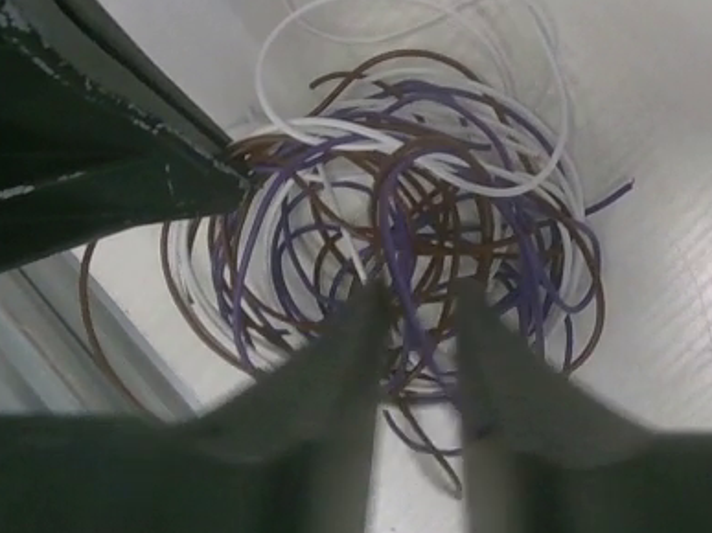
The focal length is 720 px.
The photo places the spot at pixel <433, 56> at a depth of 21.1 centimetres.
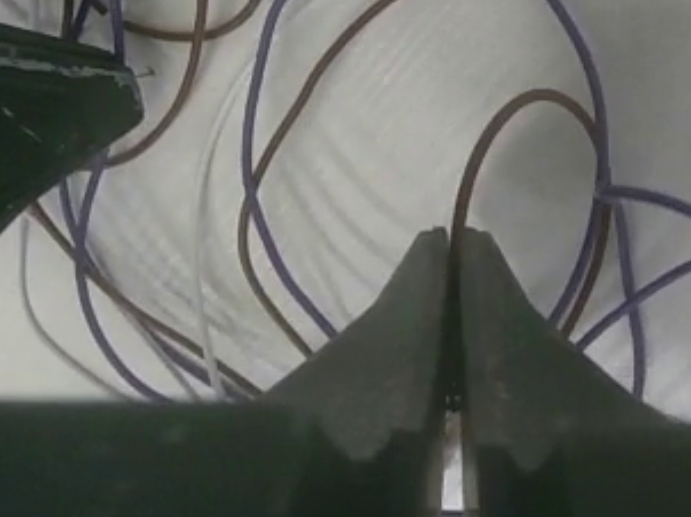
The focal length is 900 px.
The photo places the spot at pixel <227, 209> at a depth of 19.3 centimetres.
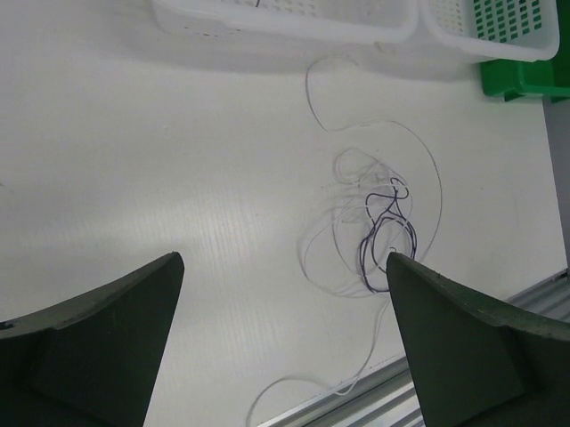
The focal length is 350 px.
The photo places the spot at pixel <386, 170> at a depth of 44.6 centimetres.
